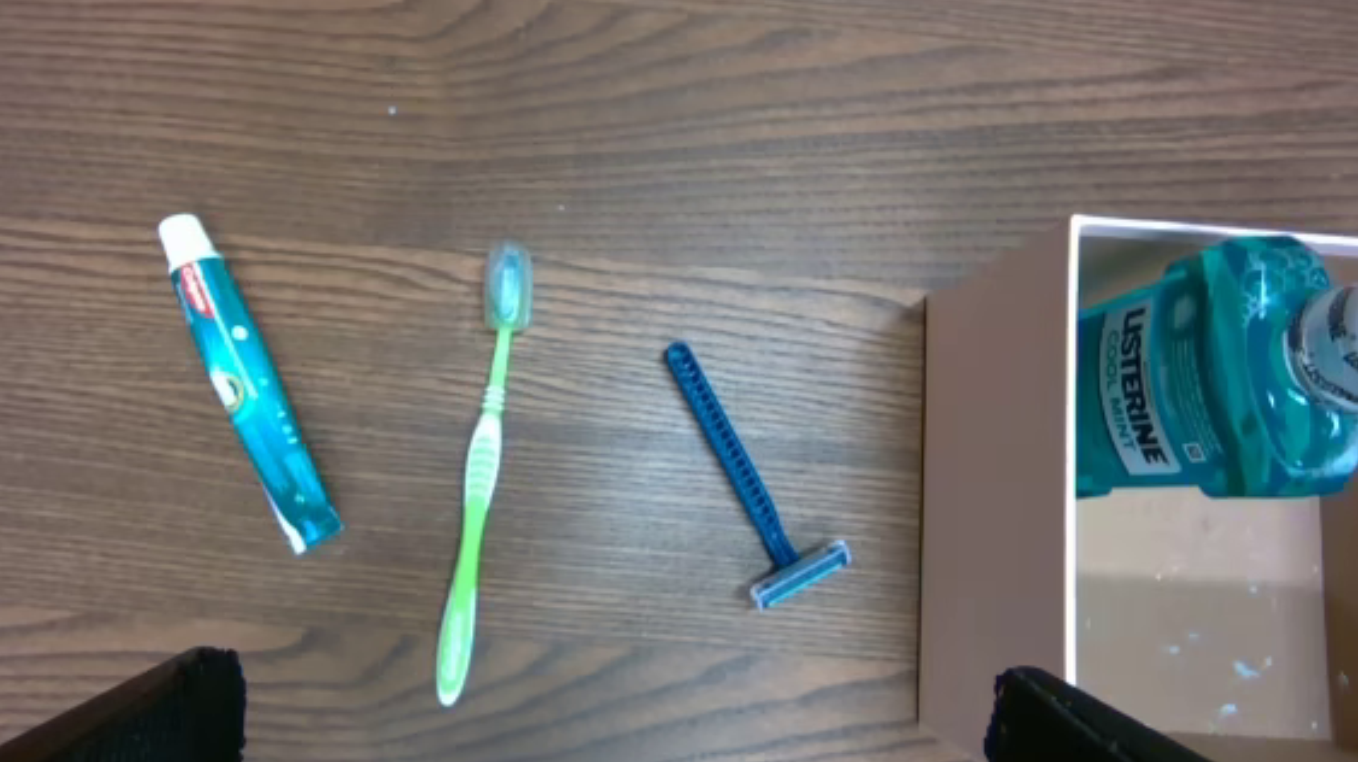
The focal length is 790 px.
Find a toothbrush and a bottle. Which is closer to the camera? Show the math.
Toothbrush: at (505, 305), depth ≈ 31.5 cm
Bottle: at (1228, 358), depth ≈ 21.8 cm
Depths: 21.8 < 31.5
Closer to the camera: bottle
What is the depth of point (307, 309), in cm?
33.0
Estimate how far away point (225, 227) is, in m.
0.332
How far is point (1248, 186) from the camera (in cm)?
36.2
